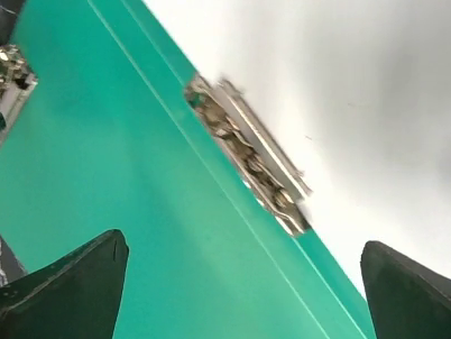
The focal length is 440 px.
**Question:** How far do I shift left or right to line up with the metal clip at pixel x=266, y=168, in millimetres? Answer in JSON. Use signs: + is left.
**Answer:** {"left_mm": -13}

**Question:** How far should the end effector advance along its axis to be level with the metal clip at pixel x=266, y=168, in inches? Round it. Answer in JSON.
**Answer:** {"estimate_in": 3}

